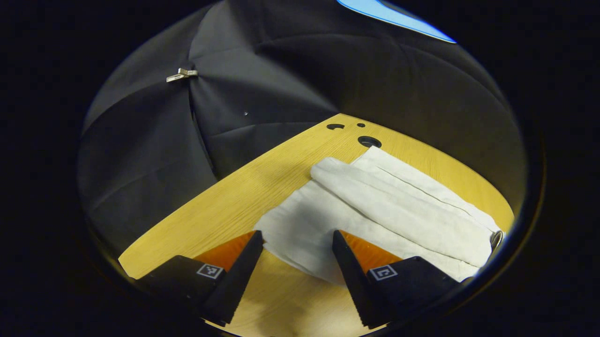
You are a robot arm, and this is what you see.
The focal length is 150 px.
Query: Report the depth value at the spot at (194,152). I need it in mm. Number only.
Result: 440
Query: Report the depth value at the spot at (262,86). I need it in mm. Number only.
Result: 401
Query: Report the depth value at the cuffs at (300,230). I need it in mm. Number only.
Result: 145
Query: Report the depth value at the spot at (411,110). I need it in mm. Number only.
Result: 259
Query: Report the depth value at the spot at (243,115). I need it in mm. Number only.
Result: 466
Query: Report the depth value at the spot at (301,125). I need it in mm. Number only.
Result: 501
